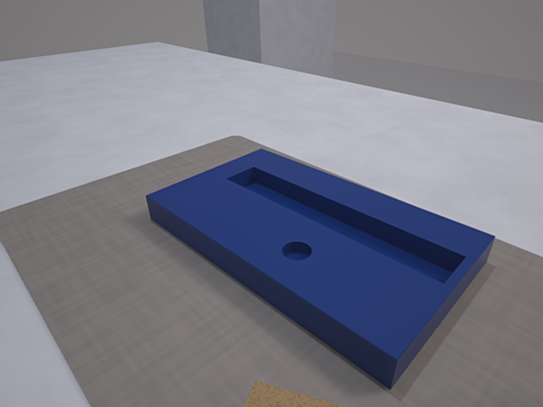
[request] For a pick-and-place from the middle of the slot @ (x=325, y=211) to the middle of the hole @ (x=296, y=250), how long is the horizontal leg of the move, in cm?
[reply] 5
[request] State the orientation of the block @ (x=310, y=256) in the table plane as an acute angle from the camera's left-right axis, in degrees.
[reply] 45
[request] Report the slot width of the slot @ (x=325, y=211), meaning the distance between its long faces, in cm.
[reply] 3
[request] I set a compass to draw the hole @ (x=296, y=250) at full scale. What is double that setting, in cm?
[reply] 2
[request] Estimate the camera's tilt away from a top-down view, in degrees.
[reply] 59
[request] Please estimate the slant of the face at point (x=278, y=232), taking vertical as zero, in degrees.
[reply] 90
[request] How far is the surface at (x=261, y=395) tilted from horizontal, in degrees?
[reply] 0
